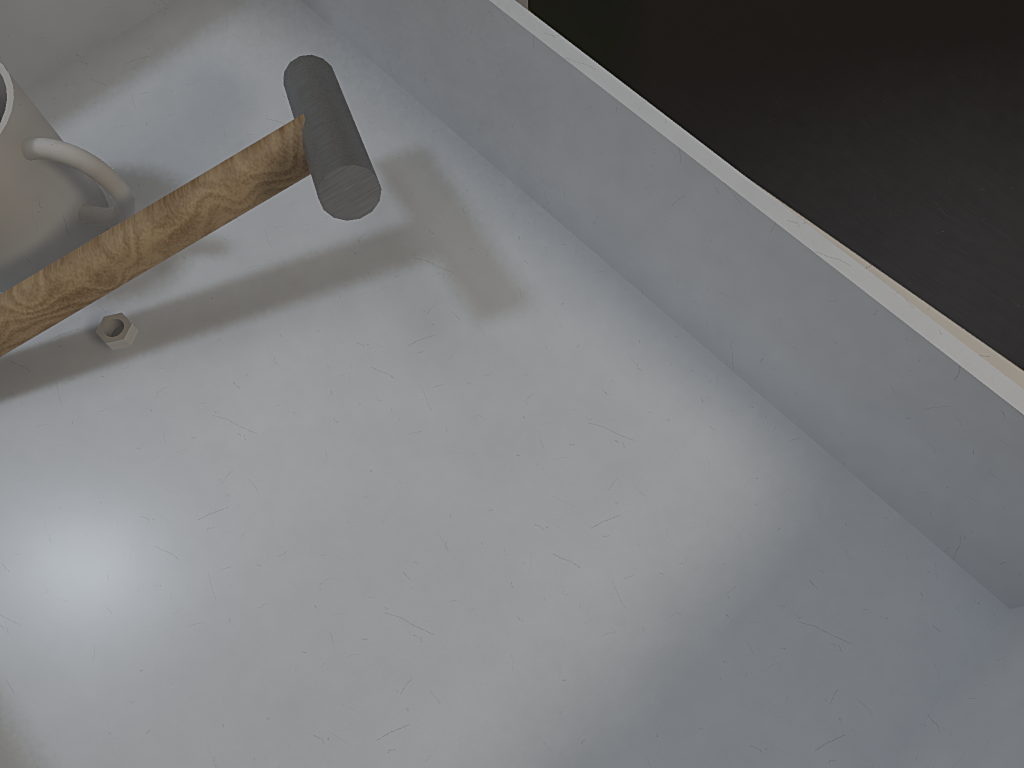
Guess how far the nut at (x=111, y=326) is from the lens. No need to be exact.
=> Roughly 42 cm.
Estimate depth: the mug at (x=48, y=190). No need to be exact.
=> Roughly 39 cm.
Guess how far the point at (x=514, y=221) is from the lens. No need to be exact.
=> Roughly 45 cm.
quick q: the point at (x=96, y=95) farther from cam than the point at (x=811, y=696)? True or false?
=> True.
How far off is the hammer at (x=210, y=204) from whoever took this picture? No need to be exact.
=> Roughly 37 cm.
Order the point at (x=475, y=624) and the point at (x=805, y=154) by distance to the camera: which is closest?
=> The point at (x=475, y=624).
